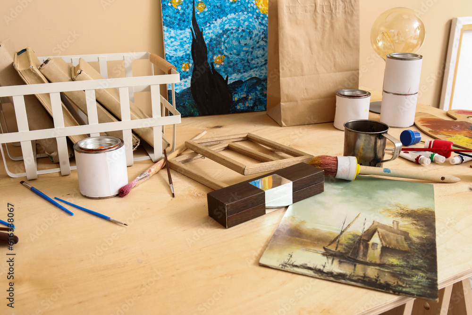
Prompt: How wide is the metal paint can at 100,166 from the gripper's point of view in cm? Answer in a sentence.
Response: A grasp on the metal paint can at 100,166 requires a jaw opening of about 7.8 cm.

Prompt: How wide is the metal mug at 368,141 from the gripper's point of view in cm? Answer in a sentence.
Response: A grasp on the metal mug at 368,141 requires a jaw opening of about 10.4 cm.

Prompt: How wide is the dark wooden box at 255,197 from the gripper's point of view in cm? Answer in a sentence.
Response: A grasp on the dark wooden box at 255,197 requires a jaw opening of about 5.6 cm.

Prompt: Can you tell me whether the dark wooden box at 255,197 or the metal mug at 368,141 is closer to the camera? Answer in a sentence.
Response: In this photo, of the dark wooden box at 255,197 and the metal mug at 368,141, the one closer to the camera is the dark wooden box.

